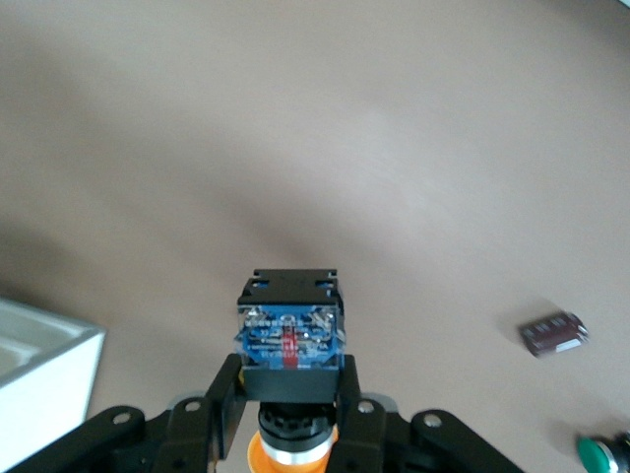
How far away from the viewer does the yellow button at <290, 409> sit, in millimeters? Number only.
135
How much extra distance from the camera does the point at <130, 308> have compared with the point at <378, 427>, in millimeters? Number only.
319
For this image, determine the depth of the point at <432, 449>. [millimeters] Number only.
99
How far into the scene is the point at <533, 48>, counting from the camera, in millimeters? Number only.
361
